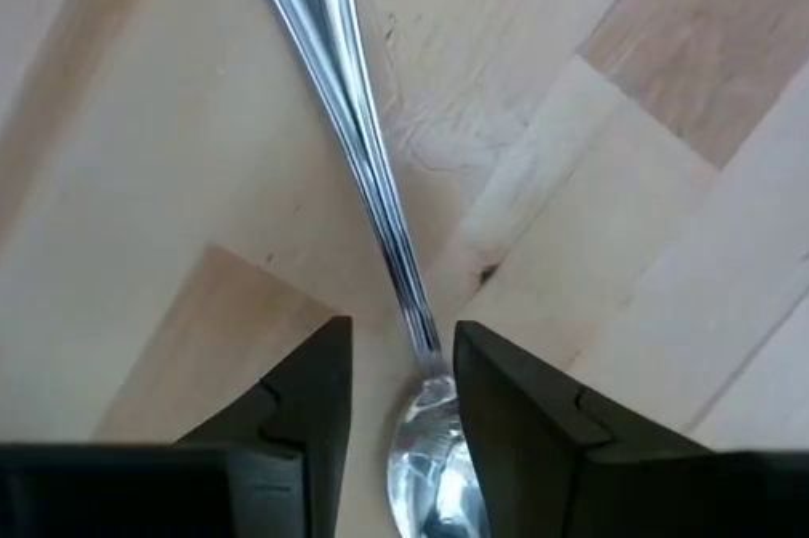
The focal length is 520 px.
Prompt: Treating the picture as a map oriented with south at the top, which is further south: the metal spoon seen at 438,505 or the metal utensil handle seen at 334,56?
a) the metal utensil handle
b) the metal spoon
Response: a

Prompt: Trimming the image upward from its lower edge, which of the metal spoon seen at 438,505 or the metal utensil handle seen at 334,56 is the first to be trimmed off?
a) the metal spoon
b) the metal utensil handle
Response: a

